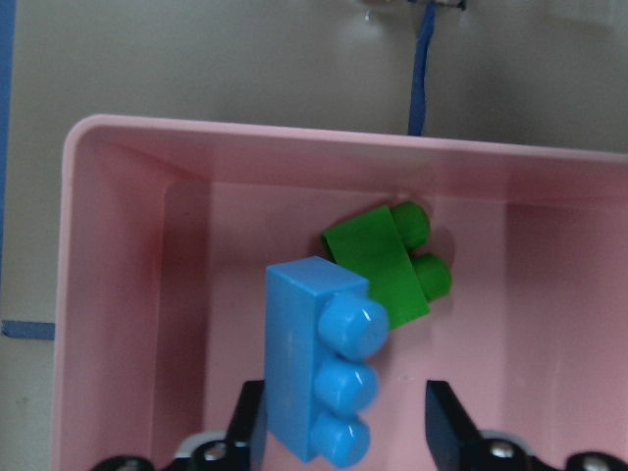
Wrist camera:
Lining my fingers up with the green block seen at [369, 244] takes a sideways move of 1.8 cm right.
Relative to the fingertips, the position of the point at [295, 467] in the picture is lower.
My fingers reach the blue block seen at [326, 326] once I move 0.8 cm left, 1.8 cm up and 3.0 cm forward.
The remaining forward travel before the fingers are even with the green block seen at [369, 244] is 10.9 cm.
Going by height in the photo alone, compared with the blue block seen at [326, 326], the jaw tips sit lower.
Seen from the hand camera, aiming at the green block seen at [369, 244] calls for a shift up.
